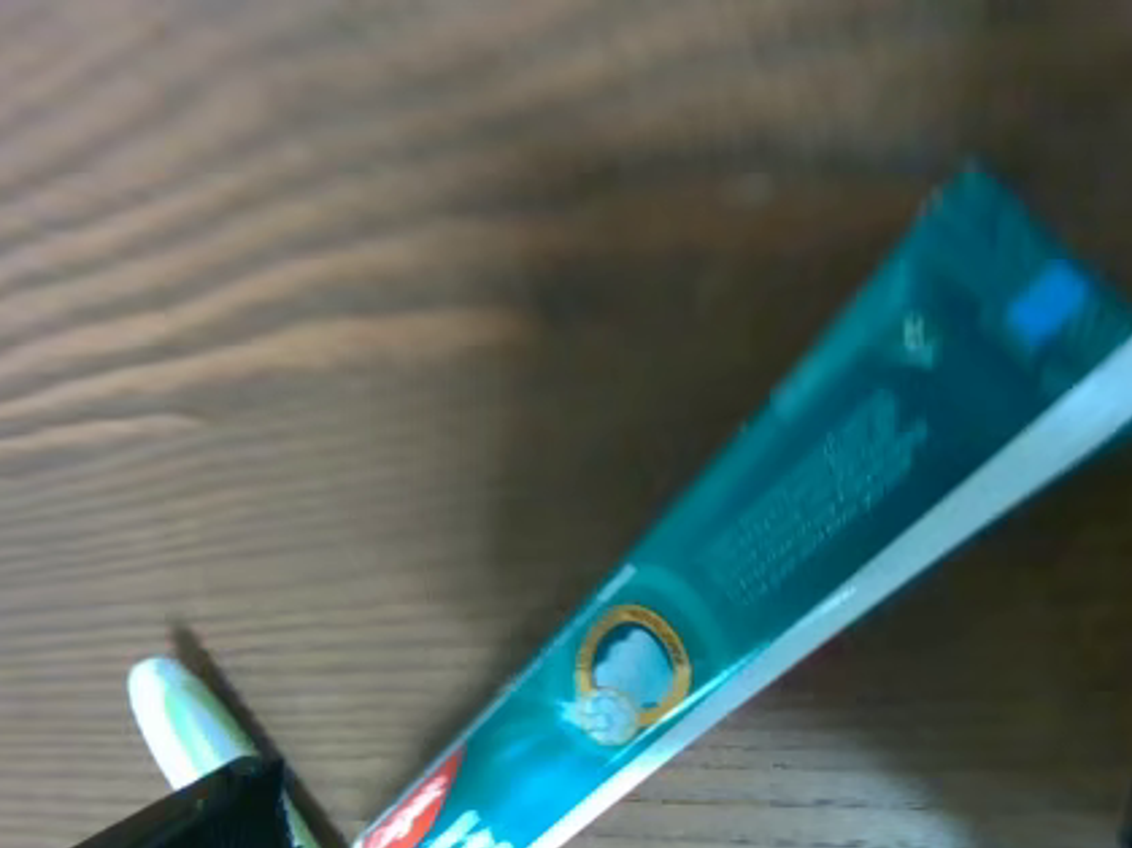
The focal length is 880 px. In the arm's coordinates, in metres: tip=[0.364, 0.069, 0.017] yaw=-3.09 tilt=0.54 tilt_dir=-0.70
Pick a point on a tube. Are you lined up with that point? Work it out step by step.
Tube: at (987, 368)
Spot straight below the gripper: (761, 723)
Error right in the image ≈ 0.028 m
Error up in the image ≈ 0.048 m
Image right, in the arm's axes = (cos(yaw), sin(yaw)) = (cos(-3.09), sin(-3.09)) = (-0.999, -0.052)
Image up, in the arm's axes = (-sin(yaw), cos(yaw)) = (0.052, -0.999)
Move = error right × image right + error up × image up = 0.028 × (-0.999, -0.052) + 0.048 × (0.052, -0.999) = (-0.025, -0.049) m
Target = tip + move = (0.364, 0.069) + (-0.025, -0.049) = (0.339, 0.020) m
Distance to move = √((-0.025)² + (-0.049)²) = 0.055 m
Lined up (within 0.02 m)? 0.055 ≥ 0.02, so no
